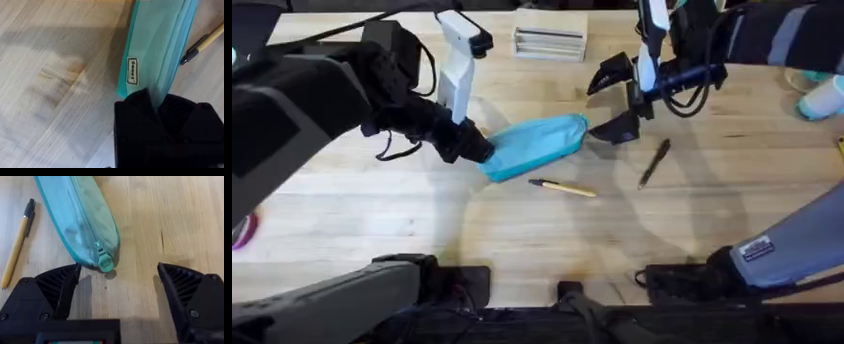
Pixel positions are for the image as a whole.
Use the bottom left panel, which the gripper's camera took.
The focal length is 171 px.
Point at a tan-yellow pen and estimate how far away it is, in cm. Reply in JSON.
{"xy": [16, 246], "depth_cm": 26.4}
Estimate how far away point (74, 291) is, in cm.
25.3
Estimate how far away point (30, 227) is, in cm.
27.8
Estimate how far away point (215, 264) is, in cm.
26.2
